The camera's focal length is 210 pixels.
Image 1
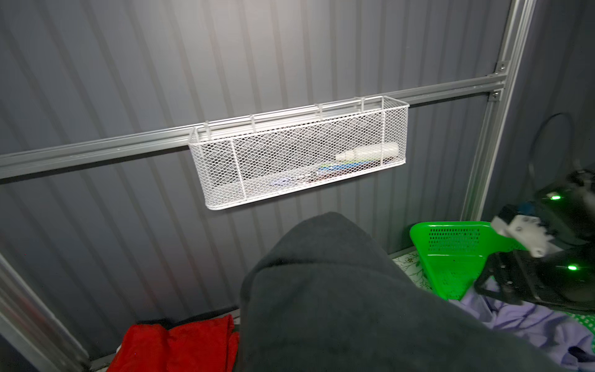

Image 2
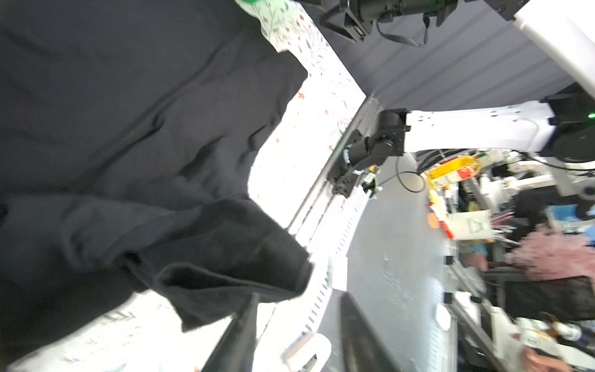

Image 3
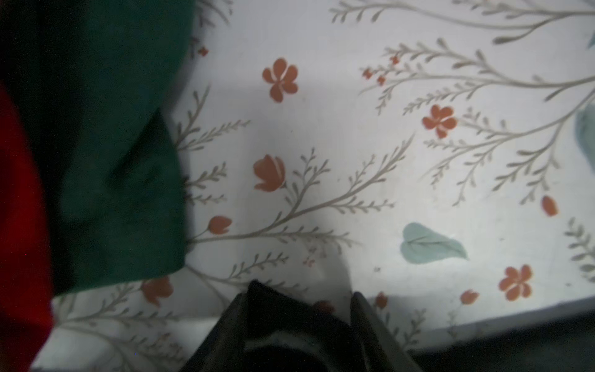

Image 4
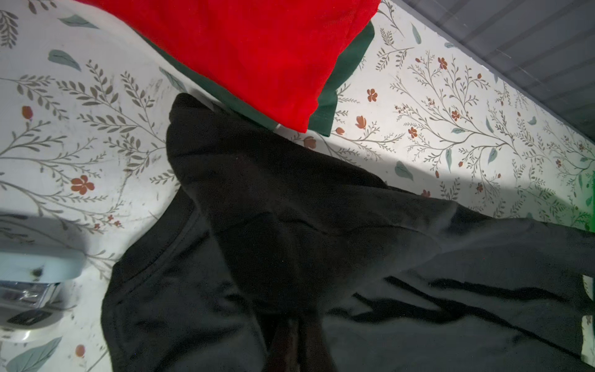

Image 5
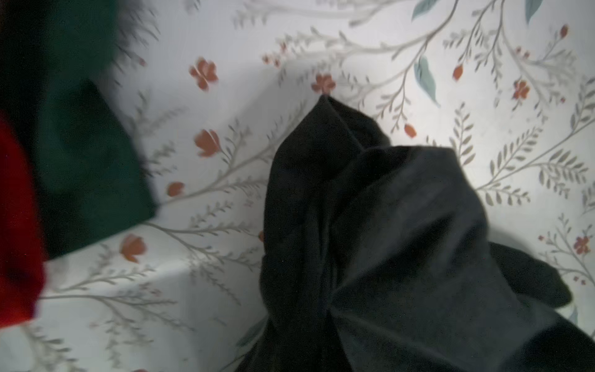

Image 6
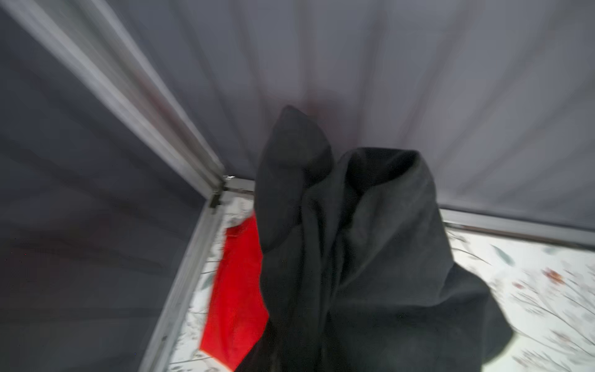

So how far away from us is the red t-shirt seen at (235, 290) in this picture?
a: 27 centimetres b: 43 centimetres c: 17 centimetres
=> a
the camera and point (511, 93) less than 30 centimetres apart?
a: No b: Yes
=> b
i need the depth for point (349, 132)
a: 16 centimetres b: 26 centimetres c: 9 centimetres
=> b
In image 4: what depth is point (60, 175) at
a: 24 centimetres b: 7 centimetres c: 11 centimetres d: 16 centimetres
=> d
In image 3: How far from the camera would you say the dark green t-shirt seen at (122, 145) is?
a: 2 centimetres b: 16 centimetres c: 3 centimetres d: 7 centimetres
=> d
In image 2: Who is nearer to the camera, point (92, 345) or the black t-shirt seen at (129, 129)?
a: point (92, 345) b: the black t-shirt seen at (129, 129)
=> a
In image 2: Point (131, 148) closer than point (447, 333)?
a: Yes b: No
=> a
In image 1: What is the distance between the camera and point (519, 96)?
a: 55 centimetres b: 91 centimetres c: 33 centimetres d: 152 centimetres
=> a
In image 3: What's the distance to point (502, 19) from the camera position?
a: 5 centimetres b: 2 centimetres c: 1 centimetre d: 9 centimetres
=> d
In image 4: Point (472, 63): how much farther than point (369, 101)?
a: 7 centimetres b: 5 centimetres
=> a
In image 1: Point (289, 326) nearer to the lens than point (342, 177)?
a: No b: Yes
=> b
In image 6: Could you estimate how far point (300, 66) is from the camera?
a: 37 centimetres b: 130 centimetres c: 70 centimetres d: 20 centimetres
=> d
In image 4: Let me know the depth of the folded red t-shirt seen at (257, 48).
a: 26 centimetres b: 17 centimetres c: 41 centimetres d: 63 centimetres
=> b
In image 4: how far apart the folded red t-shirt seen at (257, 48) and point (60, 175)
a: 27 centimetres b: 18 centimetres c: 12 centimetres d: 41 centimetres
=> b
